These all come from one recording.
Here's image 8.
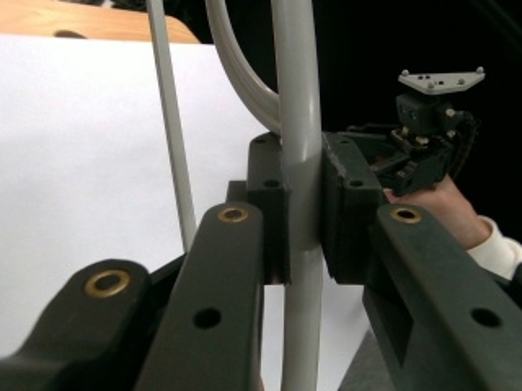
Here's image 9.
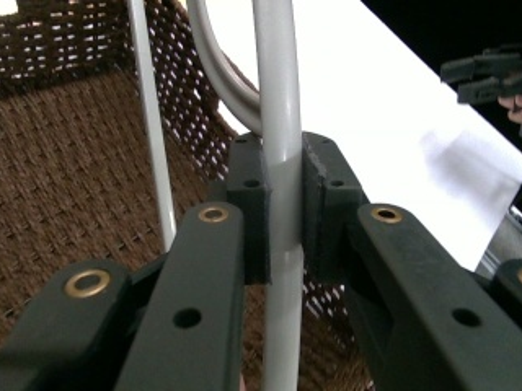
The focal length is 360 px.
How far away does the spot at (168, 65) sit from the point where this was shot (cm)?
31.3 centimeters

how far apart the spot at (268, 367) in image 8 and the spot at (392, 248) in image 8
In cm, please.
29.6 centimeters

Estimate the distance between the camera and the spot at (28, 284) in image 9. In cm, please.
23.8 centimeters

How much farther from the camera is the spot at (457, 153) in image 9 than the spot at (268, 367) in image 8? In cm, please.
22.7 centimeters

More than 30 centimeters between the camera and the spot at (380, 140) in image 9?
yes

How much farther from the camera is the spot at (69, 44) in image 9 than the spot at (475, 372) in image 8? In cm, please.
27.4 centimeters

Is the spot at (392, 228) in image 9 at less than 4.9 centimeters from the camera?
no

